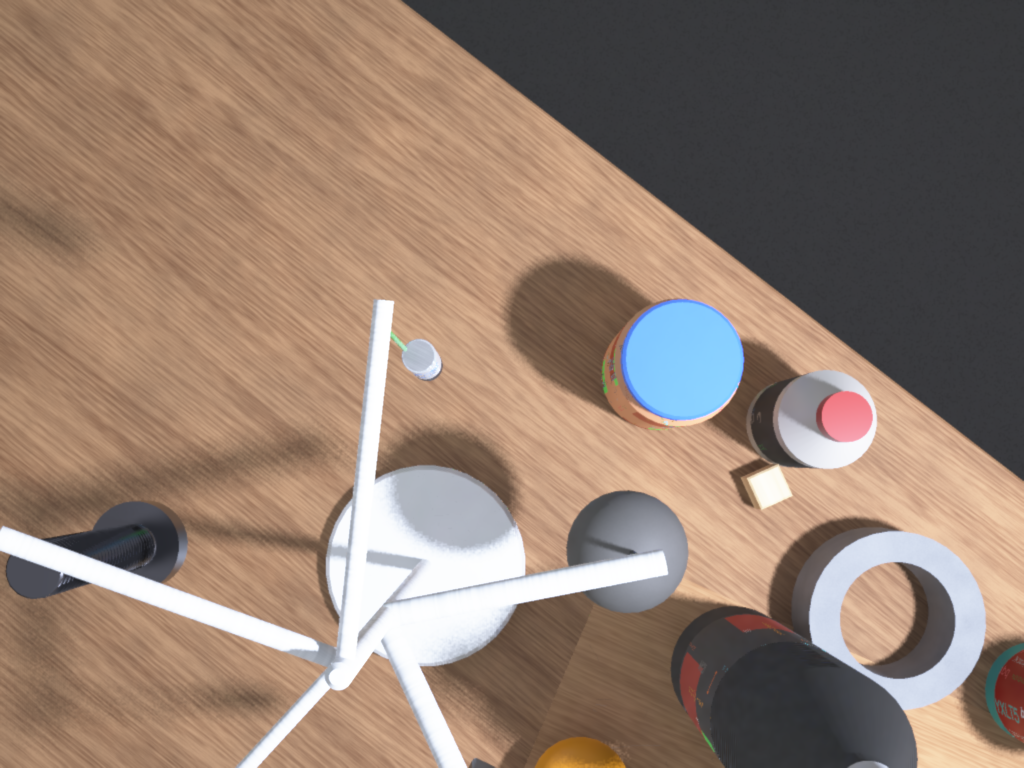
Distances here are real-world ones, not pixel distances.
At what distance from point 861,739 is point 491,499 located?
329 millimetres

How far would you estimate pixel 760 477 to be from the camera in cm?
77.2

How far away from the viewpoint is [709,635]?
0.722 metres

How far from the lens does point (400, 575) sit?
0.776 meters

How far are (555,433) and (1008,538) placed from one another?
32.6 cm

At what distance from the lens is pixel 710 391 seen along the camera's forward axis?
67.4 centimetres

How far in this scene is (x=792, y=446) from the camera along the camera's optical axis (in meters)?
0.699

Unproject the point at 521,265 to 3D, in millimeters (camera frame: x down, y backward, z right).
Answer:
(-84, -805, 7)

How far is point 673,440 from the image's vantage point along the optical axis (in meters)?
0.797

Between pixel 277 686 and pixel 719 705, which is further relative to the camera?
pixel 277 686

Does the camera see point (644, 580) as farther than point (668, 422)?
No

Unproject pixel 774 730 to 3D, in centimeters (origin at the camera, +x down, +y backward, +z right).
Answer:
(16.5, -53.8, 12.5)

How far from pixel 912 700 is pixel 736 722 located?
0.744 ft

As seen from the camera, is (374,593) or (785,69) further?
(785,69)

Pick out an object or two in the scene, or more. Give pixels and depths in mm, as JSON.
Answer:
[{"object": "bolt", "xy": [124, 546], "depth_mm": 437}]

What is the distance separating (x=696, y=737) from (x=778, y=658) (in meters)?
0.214

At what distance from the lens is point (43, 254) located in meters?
0.804

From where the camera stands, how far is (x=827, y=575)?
0.743 meters
